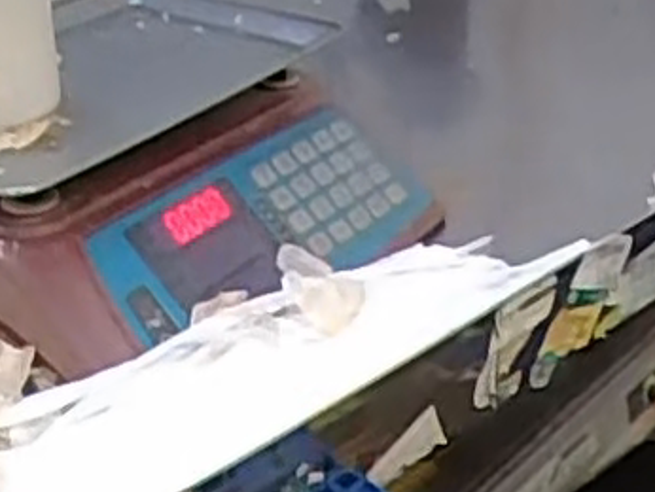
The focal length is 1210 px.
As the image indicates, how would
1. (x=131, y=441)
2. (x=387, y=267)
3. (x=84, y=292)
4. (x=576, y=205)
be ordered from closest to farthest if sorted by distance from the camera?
1. (x=131, y=441)
2. (x=84, y=292)
3. (x=387, y=267)
4. (x=576, y=205)

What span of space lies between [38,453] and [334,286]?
20.4 centimetres

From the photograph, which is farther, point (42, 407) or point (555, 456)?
point (555, 456)

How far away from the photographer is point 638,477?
1184 millimetres

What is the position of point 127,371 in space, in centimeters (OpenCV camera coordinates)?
(-11.0, 6.9, 66.4)

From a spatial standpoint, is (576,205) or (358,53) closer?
(358,53)

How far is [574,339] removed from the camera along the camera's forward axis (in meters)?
0.81

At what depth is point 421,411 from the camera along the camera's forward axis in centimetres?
72.6

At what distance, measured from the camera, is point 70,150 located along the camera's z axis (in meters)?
0.76

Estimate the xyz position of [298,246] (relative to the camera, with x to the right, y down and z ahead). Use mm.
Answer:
(-18, 0, 753)

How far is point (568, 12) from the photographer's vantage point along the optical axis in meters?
1.35

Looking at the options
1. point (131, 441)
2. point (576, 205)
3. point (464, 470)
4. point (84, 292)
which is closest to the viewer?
point (131, 441)

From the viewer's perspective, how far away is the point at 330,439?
697 millimetres

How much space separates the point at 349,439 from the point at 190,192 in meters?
0.18

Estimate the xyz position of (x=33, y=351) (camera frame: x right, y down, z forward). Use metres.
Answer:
(-0.170, 0.061, 0.696)

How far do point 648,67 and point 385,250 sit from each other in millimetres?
681

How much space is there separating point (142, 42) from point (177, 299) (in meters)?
0.28

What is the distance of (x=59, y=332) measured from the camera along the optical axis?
697mm

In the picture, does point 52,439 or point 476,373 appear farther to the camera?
point 476,373

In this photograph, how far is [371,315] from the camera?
2.370ft

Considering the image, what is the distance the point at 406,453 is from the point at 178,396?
5.97 inches

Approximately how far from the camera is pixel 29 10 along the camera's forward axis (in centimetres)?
78.1

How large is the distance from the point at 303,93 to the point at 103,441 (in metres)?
0.32
